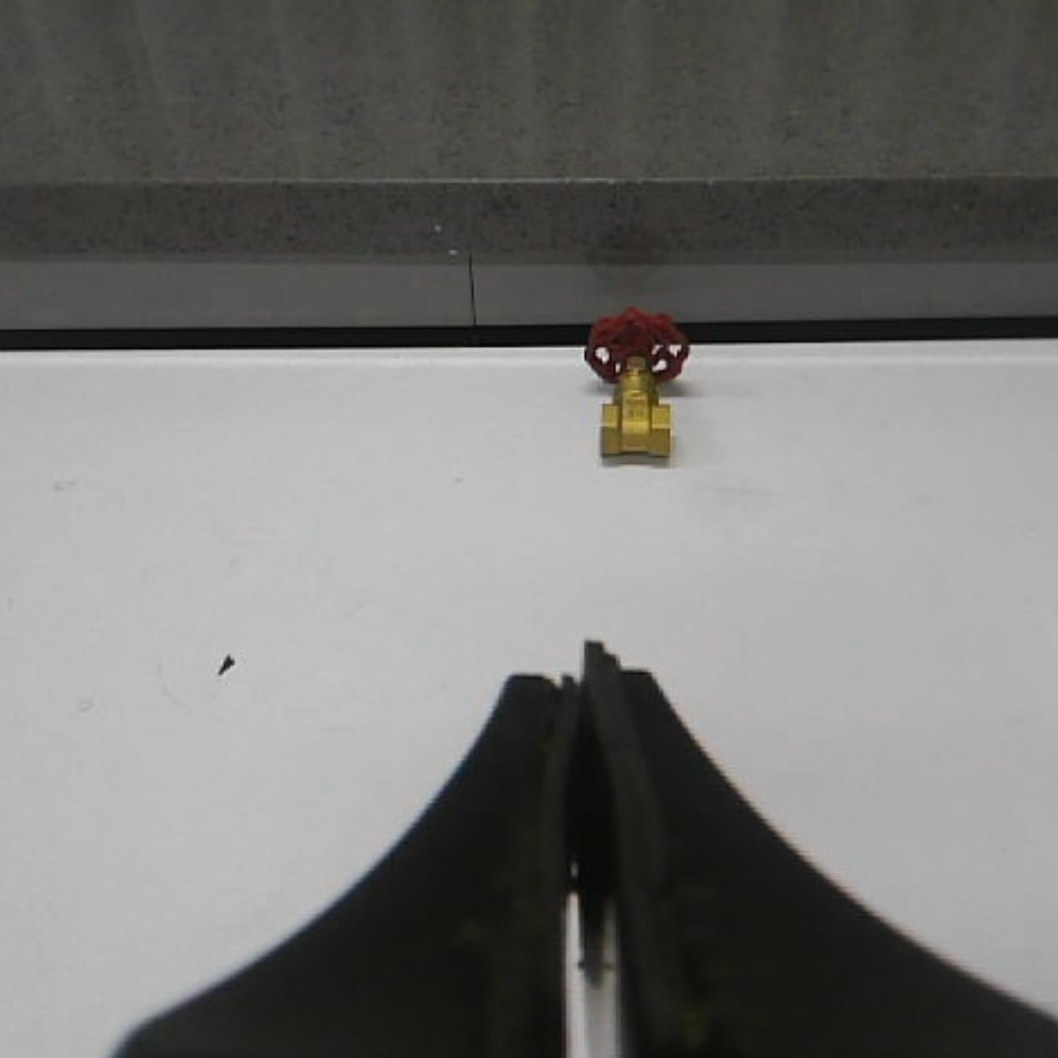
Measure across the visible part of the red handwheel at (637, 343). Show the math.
Real size ≈ 5.1 cm
Opposite edges: (587, 346), (686, 342)
Apparent size = sqrt((686 - 587)^2 + (346 - 342)^2) = 99 px
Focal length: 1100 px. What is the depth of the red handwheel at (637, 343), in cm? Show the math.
Depth = focal length * real size / apparent size = 1100 * 5.1 / 99 = 56.7 cm
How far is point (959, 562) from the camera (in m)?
0.48
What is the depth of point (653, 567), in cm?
48.1
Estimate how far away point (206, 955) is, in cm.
34.7
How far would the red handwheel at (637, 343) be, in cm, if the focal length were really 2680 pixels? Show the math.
Depth = focal length * real size / apparent size = 2680 * 5.1 / 99 = 138.1 cm
